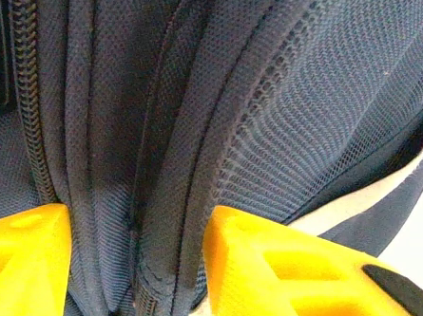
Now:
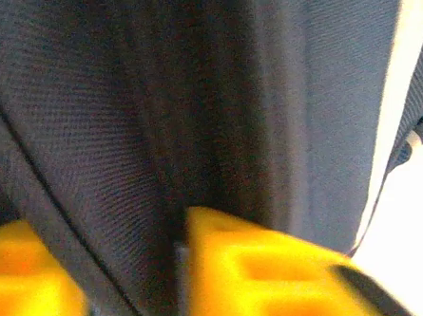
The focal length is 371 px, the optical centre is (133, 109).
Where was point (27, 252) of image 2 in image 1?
moved
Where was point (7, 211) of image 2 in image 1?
moved
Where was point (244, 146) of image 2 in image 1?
moved
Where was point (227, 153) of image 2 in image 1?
moved
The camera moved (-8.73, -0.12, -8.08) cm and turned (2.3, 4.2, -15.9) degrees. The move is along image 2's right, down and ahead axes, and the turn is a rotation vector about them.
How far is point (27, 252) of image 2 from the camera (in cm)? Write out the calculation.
In image 1: it moved, so can't triangulate
Estimated depth: about 7.2 cm
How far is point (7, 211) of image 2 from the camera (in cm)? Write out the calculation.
In image 1: it moved, so can't triangulate
Estimated depth: about 8.4 cm
